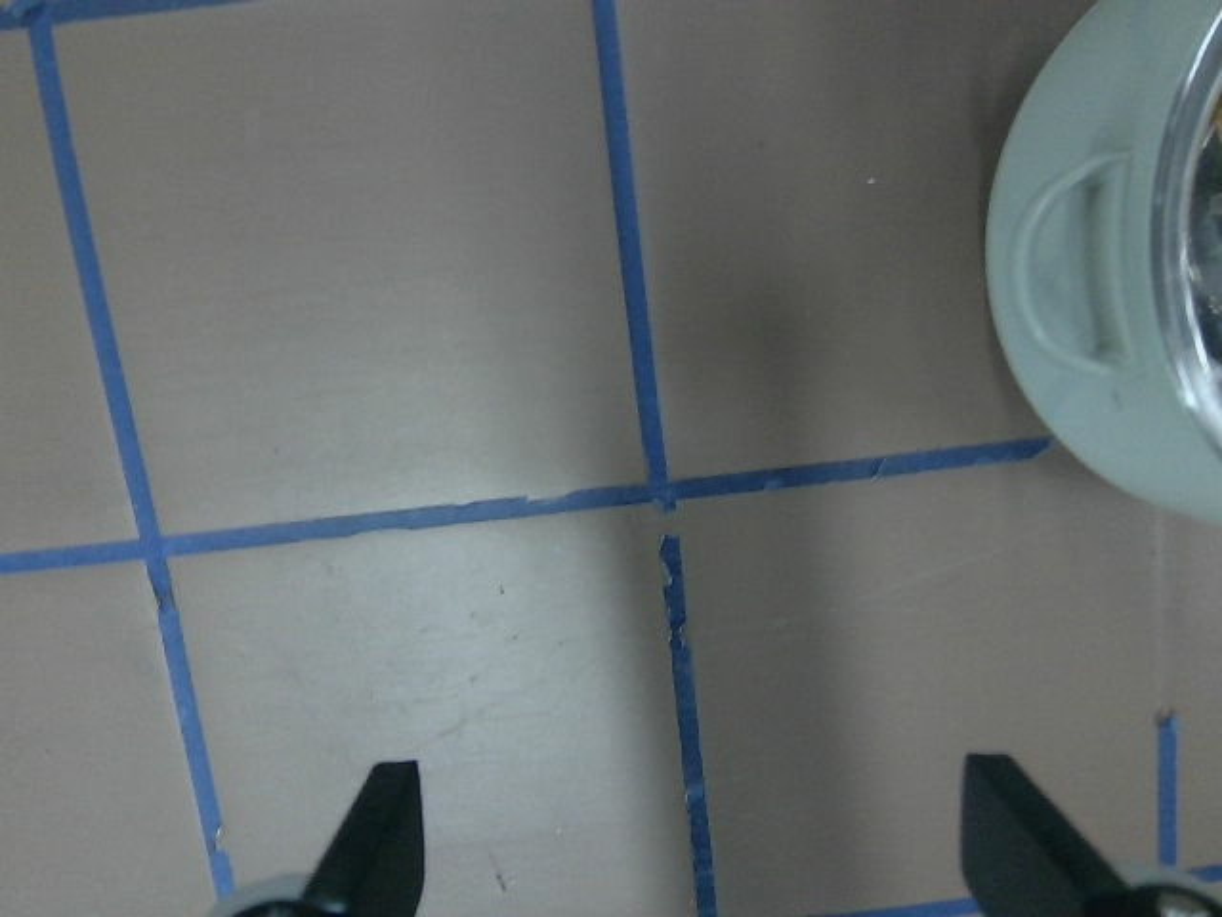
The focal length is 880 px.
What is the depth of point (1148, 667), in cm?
43.6
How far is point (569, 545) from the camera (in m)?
0.418
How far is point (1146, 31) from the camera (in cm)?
30.5
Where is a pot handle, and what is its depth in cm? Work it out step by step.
Location: (1104, 348)
Edge pixels: (1069, 173), (1073, 366)
Apparent span = √((1073 − 1069)² + (366 − 173)²) = 193 px
Real span ≈ 7.0 cm
Depth = focal length × real span / apparent span = 880 × 7.0 / 193 = 31.9 cm
